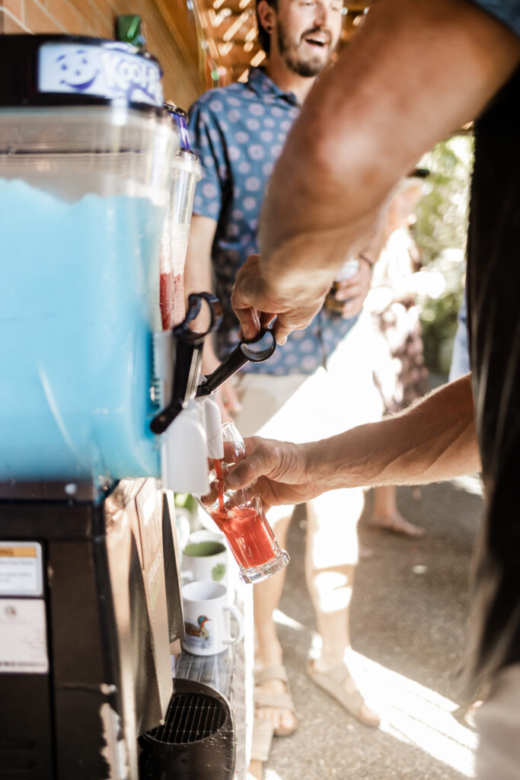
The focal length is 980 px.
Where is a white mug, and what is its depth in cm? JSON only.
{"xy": [208, 618], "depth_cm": 113.9}
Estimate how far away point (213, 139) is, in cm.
132.5
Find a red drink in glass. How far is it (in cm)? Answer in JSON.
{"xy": [240, 515], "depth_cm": 97.4}
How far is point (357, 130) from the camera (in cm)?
73.5
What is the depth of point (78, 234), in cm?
76.3
